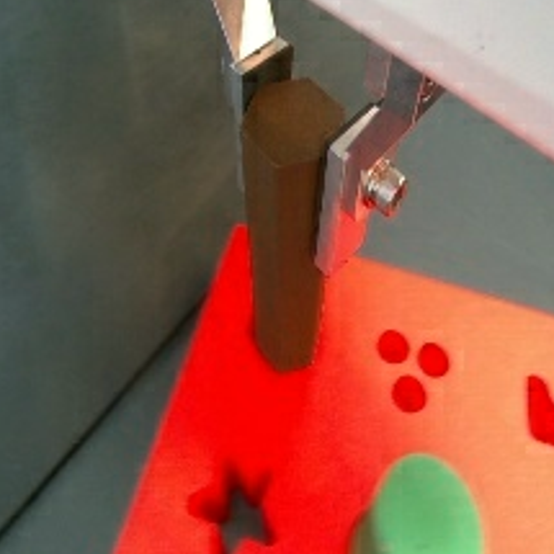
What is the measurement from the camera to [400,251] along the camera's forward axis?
0.298 metres

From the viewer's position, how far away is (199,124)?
268mm

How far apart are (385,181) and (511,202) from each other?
0.265 m

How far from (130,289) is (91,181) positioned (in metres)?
0.052

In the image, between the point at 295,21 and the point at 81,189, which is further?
the point at 295,21

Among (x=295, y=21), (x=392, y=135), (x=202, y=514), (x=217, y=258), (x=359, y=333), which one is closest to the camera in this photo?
(x=392, y=135)

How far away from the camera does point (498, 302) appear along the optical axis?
216mm

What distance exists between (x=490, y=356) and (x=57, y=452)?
0.233 meters

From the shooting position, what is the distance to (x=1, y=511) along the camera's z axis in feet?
0.666

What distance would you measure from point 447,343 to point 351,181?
0.121 metres

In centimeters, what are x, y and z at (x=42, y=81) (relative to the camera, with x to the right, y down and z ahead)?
(-12.6, -7.9, 21.5)

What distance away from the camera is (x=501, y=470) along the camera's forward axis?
0.575ft

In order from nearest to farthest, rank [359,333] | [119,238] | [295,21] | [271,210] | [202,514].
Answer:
[271,210] → [202,514] → [359,333] → [119,238] → [295,21]

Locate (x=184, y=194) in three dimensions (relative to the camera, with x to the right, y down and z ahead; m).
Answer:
(-0.060, -0.040, 0.262)

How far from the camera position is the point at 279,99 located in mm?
130

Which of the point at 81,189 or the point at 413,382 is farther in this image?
the point at 81,189

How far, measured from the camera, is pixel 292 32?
1.023ft

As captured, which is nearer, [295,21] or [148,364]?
[148,364]

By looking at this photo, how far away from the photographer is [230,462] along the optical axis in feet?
0.588

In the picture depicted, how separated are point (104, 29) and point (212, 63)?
2.74 inches

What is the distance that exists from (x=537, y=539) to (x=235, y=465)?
12.7 cm

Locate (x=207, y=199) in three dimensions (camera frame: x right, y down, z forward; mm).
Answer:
(-47, -39, 272)

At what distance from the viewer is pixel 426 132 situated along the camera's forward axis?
360mm
